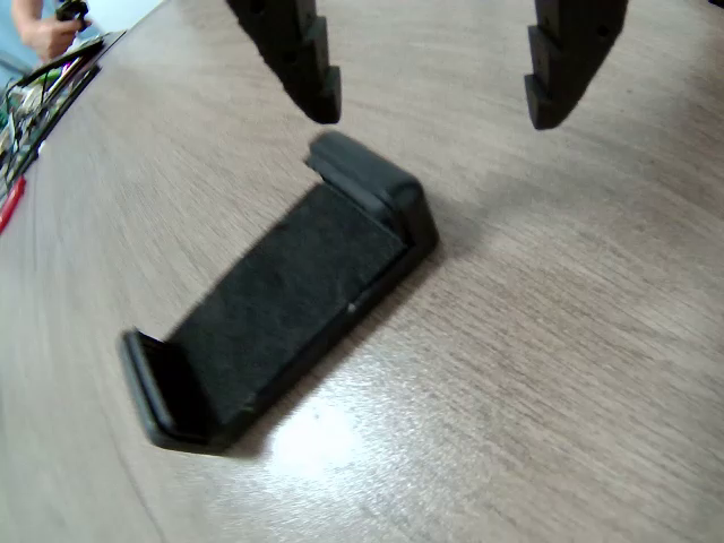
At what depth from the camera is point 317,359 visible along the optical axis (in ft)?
0.521

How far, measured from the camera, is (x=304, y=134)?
23.7 cm

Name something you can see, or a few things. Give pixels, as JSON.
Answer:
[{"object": "black block", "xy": [283, 300]}]

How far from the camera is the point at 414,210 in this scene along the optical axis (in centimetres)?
14.6

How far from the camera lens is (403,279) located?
16.2 cm

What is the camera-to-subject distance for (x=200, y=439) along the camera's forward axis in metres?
0.148

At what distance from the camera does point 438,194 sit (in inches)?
6.91
